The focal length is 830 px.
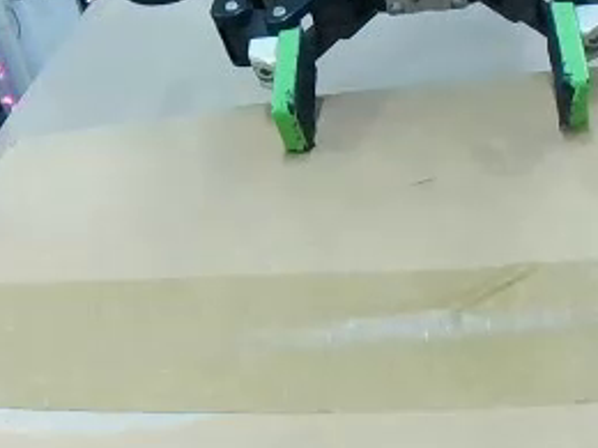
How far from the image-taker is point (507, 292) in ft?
0.678

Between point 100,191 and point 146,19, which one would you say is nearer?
point 100,191

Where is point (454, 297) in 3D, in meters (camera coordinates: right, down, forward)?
(0.039, 0.019, 0.208)

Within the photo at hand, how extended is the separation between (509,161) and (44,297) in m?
0.147

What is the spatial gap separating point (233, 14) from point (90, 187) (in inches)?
3.06

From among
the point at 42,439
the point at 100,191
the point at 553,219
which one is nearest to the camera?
the point at 42,439

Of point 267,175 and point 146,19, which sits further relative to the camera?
point 146,19

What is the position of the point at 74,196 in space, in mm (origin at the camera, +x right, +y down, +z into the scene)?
(-77, -10, 280)

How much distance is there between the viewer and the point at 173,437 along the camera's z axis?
0.568ft

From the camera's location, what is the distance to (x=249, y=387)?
0.194 m

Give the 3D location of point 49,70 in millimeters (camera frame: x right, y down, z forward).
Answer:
(-207, -127, 660)

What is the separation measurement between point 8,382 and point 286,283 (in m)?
0.081

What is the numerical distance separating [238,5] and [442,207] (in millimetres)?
109

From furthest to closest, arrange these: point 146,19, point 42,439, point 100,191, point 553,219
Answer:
point 146,19 > point 100,191 > point 553,219 > point 42,439

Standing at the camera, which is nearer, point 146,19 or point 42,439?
point 42,439

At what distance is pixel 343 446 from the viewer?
16.3 cm

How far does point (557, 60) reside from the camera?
25.5 cm

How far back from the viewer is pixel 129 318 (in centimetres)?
22.6

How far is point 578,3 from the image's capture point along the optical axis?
260 mm

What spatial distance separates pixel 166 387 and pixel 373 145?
0.114m

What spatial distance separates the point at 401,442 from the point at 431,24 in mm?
470

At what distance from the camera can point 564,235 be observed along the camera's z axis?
0.220 metres

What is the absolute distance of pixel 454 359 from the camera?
19.2 centimetres
